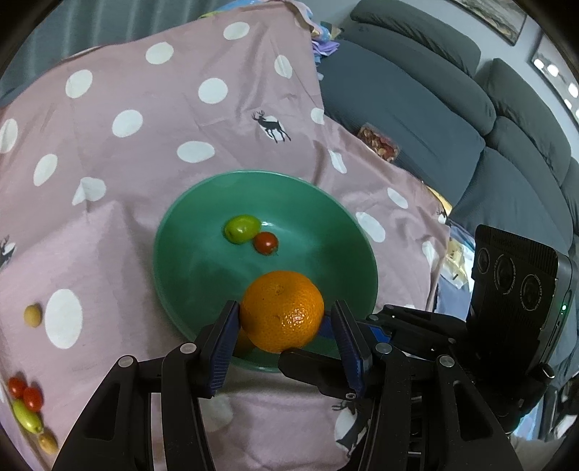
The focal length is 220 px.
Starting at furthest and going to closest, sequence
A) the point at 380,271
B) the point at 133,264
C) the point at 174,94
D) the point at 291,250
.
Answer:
the point at 174,94
the point at 380,271
the point at 291,250
the point at 133,264

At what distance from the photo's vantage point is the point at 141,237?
0.21 meters

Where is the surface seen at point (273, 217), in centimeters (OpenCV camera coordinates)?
(-1.8, -3.9, 28.6)

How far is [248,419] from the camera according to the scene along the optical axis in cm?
15.0

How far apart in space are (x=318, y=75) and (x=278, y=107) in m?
0.22

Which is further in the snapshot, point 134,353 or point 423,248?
point 423,248

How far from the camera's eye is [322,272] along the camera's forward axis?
273 millimetres

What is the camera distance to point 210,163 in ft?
1.11

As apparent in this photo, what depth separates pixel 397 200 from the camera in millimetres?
508

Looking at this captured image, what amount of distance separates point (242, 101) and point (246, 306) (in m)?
0.48

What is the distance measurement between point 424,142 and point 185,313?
0.71 metres

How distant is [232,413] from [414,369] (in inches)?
5.86

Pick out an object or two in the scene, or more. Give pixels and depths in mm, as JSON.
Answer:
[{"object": "grey sofa", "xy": [452, 137], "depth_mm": 505}, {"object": "snack bag", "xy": [378, 143], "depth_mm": 519}, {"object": "green bowl", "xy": [173, 249], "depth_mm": 193}, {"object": "red cherry tomato", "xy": [266, 242], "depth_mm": 260}, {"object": "orange", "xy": [282, 311], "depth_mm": 102}, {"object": "green tomato", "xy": [241, 228], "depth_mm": 254}]

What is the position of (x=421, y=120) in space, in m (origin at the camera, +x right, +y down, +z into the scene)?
(0.412, -0.392, 0.514)

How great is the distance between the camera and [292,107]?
480 millimetres

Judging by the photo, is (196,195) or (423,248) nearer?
(196,195)

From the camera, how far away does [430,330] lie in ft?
0.42

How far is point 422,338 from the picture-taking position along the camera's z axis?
11.6 centimetres
